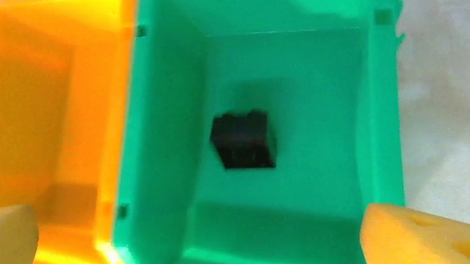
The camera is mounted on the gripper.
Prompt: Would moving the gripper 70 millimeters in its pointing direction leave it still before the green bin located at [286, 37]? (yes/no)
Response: Yes

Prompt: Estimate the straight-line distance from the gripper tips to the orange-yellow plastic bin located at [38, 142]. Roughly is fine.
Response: roughly 0.21 meters

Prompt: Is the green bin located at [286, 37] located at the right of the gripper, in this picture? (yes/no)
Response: Yes

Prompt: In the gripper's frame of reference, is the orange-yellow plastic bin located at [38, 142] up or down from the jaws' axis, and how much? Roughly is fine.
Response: Down 0.08 meters

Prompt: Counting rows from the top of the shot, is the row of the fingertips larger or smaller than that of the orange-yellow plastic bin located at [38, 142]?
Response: Larger

